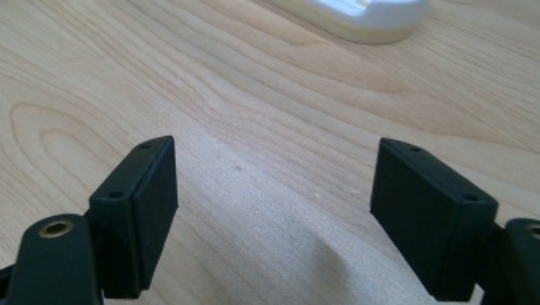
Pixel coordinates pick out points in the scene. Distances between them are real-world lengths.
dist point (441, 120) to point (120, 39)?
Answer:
0.159 meters
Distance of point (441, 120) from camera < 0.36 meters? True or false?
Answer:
true
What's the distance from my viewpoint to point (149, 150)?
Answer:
0.085 meters
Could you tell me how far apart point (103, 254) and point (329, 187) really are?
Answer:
0.089 meters
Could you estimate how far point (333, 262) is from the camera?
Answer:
0.118 meters
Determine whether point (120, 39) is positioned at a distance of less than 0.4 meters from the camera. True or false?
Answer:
true
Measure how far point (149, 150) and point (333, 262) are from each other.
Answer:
0.072 meters
